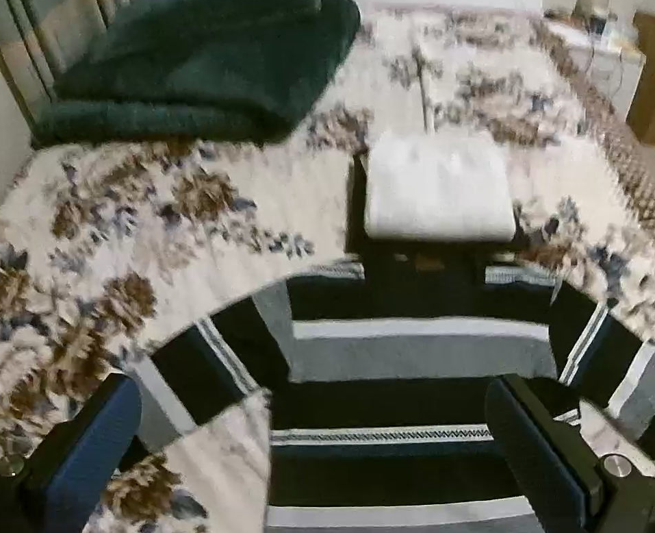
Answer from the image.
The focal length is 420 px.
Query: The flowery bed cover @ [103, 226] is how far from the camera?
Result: 782 millimetres
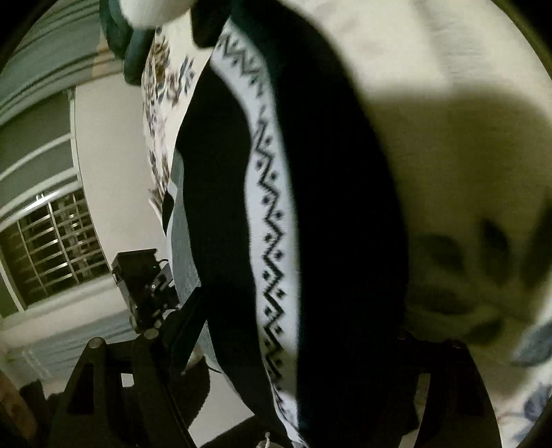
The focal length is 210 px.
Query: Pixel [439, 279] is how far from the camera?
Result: 68 millimetres
